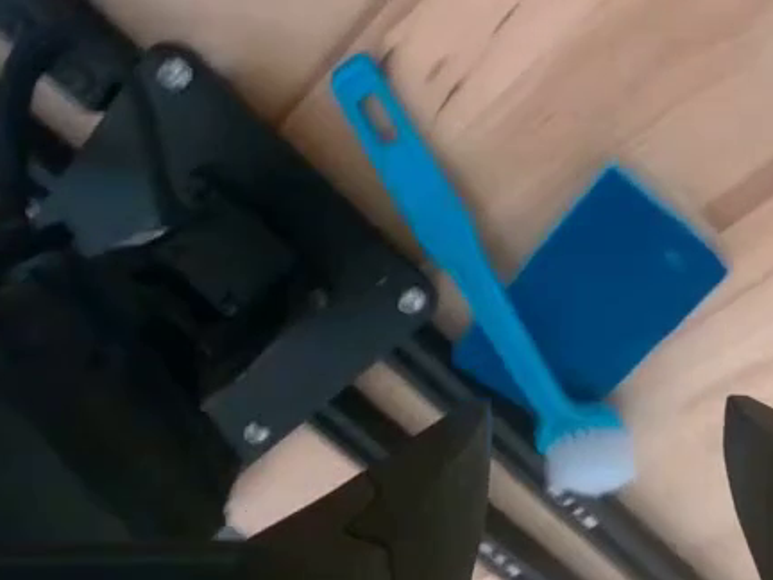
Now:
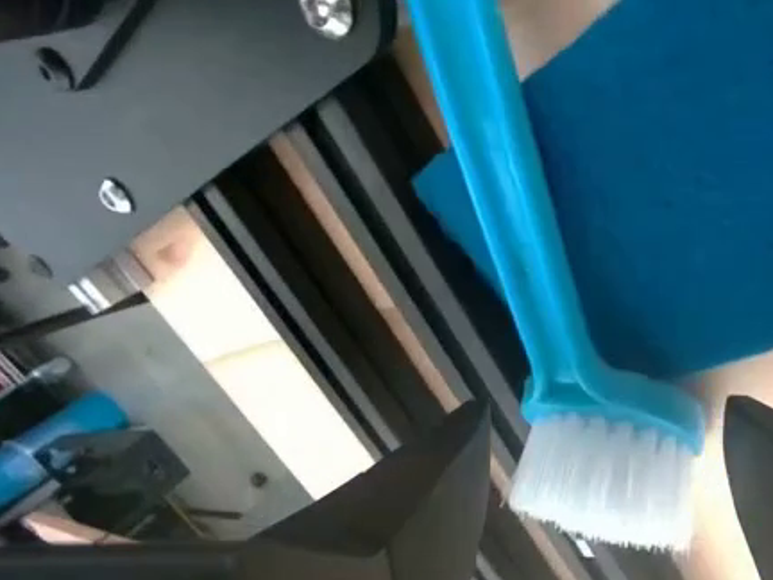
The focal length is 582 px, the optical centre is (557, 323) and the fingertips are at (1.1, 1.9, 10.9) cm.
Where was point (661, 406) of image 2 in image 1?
[602, 413]
